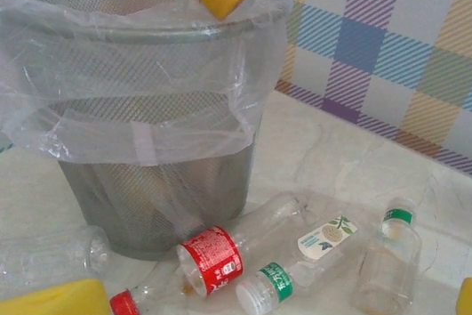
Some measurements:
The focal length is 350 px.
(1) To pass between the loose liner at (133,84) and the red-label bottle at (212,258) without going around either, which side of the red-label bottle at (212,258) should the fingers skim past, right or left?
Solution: Left
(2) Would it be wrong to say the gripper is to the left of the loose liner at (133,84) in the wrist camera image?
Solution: Yes
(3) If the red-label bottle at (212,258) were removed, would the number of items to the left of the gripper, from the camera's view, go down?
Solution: Yes
